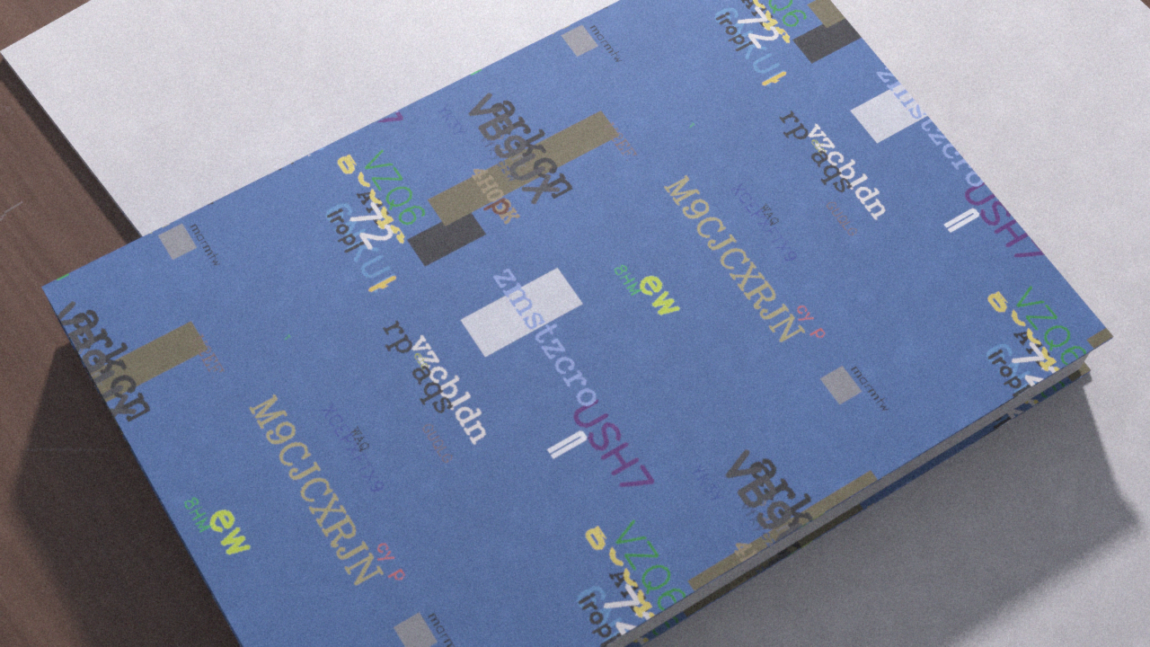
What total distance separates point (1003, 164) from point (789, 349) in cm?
7.8

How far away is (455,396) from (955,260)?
106 mm

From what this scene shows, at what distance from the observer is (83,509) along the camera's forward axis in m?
0.358

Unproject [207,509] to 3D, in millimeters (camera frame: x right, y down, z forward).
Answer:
(-69, 35, 339)

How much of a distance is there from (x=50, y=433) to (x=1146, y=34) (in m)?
0.261

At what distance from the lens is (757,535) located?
0.340 m

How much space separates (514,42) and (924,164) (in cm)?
9.8

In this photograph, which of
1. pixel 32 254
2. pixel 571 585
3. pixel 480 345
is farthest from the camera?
pixel 32 254

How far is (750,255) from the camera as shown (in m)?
0.367

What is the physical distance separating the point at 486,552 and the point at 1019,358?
11.3 cm

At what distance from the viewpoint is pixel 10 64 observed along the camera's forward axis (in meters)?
0.403

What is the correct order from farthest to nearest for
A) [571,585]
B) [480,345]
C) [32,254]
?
[32,254]
[480,345]
[571,585]

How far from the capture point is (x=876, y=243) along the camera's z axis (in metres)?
0.369

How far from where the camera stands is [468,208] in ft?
1.214

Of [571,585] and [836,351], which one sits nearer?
[571,585]

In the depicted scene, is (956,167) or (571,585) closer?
(571,585)

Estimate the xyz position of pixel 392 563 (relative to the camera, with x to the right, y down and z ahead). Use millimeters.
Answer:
(-34, 45, 335)

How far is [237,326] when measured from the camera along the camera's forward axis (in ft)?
1.168

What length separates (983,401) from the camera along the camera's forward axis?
35.4 centimetres

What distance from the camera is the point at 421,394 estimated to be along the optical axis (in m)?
0.351

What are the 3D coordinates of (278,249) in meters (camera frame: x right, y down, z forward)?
(-0.060, -0.015, 0.364)

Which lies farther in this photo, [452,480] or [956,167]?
[956,167]

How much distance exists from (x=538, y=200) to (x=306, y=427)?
2.68 inches
